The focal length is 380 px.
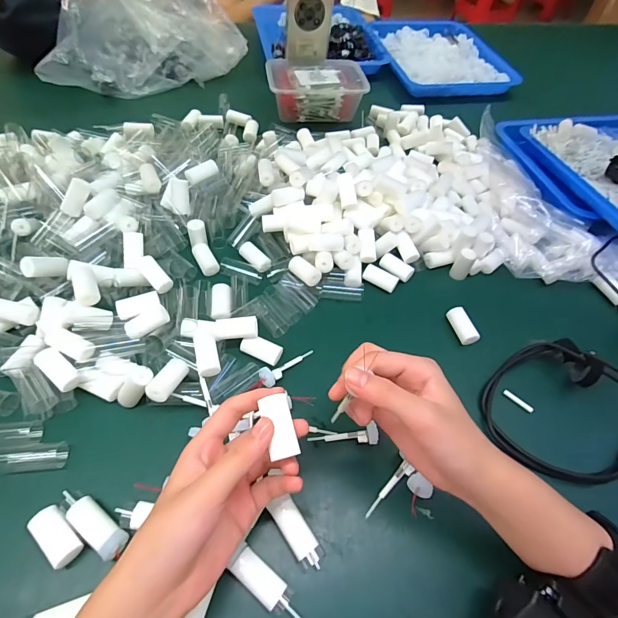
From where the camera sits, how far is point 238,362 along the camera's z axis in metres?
0.384

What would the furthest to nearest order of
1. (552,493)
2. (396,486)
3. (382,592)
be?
(396,486)
(382,592)
(552,493)

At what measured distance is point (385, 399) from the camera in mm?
238

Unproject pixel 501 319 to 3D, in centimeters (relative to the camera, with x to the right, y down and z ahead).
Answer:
(23.9, 1.3, 47.3)

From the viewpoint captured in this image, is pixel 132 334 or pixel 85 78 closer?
pixel 132 334

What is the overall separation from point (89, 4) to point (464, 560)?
3.171 ft

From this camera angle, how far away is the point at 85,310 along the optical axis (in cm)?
37.3

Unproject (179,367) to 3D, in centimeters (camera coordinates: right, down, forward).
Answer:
(-12.2, 5.5, 35.9)

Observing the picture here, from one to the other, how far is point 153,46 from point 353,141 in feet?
1.379

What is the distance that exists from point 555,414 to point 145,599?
15.75 inches

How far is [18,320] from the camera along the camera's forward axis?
0.371 m

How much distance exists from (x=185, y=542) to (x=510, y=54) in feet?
5.867

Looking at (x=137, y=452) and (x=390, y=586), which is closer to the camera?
(x=390, y=586)

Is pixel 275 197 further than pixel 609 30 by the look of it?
No

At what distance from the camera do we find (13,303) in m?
0.385

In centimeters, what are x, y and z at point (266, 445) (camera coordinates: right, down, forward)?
(-2.7, 8.5, 23.8)

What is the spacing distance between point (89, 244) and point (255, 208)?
7.89 inches

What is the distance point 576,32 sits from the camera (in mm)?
1190

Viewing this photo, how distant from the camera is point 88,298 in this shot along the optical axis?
372mm

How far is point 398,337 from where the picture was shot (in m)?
0.436

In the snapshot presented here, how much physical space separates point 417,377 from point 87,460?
0.290 m

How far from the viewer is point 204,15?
707mm

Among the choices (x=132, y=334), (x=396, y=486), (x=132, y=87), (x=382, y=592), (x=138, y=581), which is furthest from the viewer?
(x=132, y=87)
